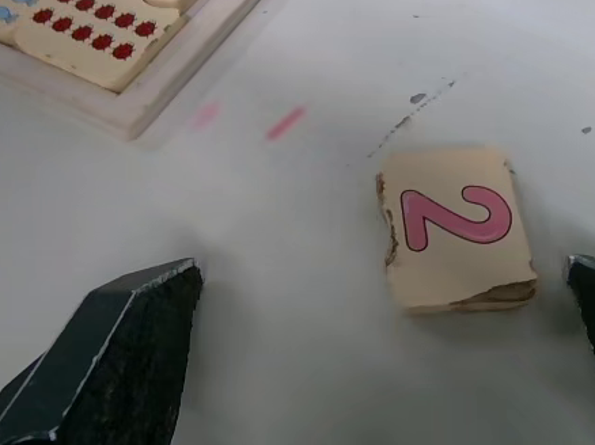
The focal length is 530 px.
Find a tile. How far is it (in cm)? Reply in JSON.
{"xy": [458, 255], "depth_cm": 10.1}
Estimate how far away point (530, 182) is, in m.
0.11
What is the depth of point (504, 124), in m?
0.12
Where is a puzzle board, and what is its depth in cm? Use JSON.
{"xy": [98, 14], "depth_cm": 13.4}
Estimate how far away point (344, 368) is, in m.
0.10
